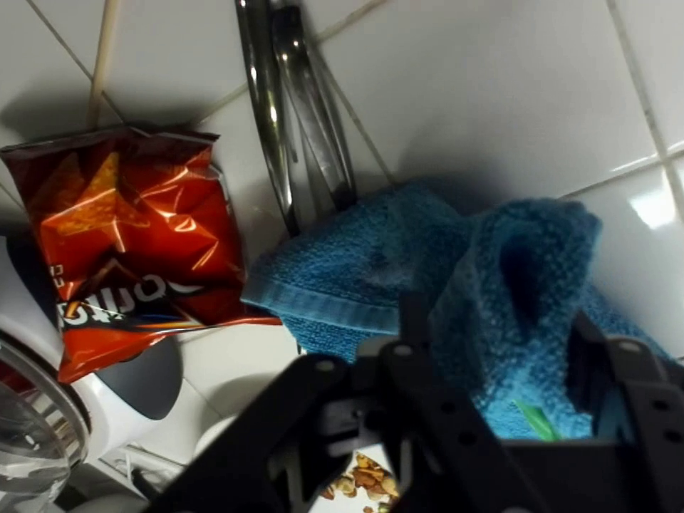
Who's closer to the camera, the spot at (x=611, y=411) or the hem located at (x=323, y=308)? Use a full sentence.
Comparing the spot at (x=611, y=411) and the hem located at (x=323, y=308), the smaller distance from the camera belongs to the spot at (x=611, y=411).

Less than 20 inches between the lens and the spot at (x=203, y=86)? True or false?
True

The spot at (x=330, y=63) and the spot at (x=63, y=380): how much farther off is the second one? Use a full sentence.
How much farther the spot at (x=63, y=380) is than the spot at (x=330, y=63) from the camera: 3.4 inches.

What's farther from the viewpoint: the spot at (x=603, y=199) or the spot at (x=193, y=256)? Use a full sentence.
Comparing the spot at (x=193, y=256) and the spot at (x=603, y=199), the more distant object is the spot at (x=193, y=256).

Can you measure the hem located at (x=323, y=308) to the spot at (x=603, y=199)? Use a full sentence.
The vector from the hem located at (x=323, y=308) to the spot at (x=603, y=199) has a length of 5.3 inches.

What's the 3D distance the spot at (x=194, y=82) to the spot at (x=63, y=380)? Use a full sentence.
Taking depth into account, the spot at (x=194, y=82) and the spot at (x=63, y=380) are 7.4 inches apart.

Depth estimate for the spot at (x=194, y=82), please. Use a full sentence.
The distance between the camera and the spot at (x=194, y=82) comes out to 10.1 inches.

